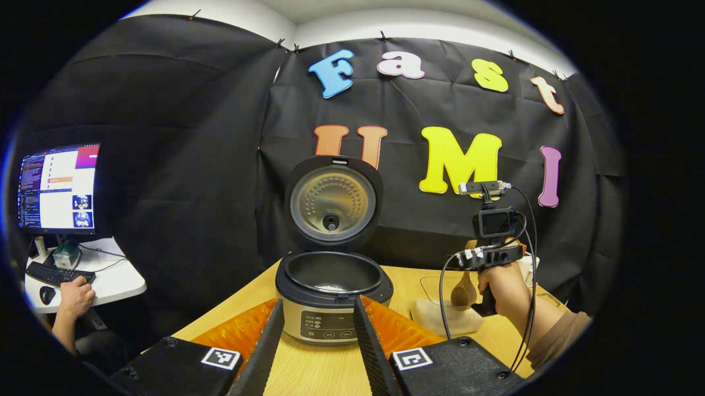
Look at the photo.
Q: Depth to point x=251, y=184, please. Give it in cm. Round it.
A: 90 cm.
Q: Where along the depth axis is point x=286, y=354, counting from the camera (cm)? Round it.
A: 26 cm.
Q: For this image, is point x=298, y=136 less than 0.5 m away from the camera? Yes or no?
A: No.
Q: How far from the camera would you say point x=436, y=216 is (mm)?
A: 746 mm.
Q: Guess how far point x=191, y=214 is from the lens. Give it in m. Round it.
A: 0.68 m.
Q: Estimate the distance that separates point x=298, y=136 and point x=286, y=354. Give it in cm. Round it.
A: 92 cm.
